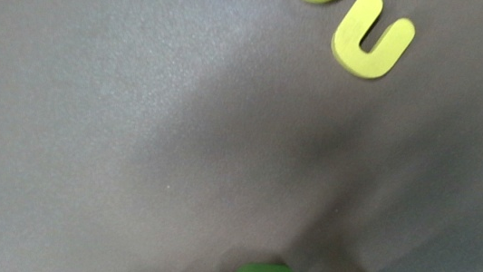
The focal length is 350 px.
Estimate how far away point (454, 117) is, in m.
0.132
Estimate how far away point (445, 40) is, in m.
0.126
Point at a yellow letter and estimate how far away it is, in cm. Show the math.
Position in the image: (367, 64)
Edge pixels: (344, 18), (398, 59)
Size in pixels = sqrt((398 - 344)^2 + (59 - 18)^2) = 68 px
Actual size: about 2.3 cm
Distance = focal length * actual size / size in pixels = 350 * 2.3 / 68 = 11.8 cm
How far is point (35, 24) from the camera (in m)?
0.119
